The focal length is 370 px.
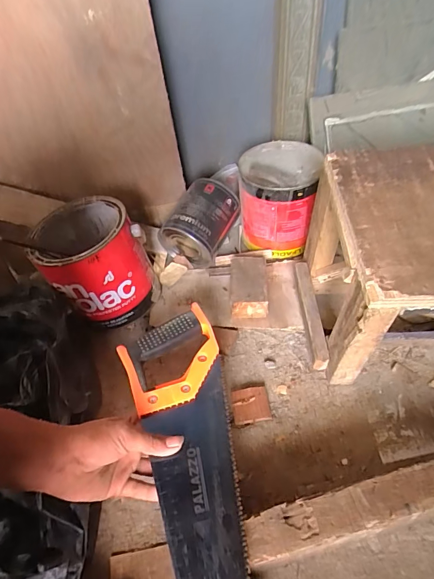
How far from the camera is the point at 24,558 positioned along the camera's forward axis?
1.178 ft

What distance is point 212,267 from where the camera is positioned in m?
0.68

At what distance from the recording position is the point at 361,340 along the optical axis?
1.311 feet

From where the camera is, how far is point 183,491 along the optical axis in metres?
0.35

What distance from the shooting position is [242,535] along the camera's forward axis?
0.33m

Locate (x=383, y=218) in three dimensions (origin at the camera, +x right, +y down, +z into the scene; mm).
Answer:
(175, -74, 388)

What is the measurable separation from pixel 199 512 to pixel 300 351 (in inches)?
11.06

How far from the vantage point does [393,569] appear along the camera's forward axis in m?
0.37

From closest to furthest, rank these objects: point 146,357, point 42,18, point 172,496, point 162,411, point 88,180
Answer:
1. point 172,496
2. point 162,411
3. point 146,357
4. point 42,18
5. point 88,180

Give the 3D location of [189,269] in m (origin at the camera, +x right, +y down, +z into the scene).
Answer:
(-0.051, -0.037, 0.686)

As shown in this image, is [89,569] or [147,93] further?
[147,93]

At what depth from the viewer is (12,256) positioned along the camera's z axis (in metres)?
0.68

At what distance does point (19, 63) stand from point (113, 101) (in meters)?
0.14

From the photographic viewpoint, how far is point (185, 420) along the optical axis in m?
0.41

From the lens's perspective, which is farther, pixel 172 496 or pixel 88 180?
pixel 88 180

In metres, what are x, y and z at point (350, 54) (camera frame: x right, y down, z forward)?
(0.250, -0.441, 0.690)

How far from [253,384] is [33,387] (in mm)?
299

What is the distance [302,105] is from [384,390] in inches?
21.36

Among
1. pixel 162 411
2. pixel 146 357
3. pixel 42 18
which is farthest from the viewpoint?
pixel 42 18

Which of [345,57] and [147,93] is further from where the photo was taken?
[345,57]

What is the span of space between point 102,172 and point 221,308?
323 millimetres

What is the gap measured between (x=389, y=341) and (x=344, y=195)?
0.23 meters

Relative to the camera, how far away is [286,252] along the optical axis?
70.0cm
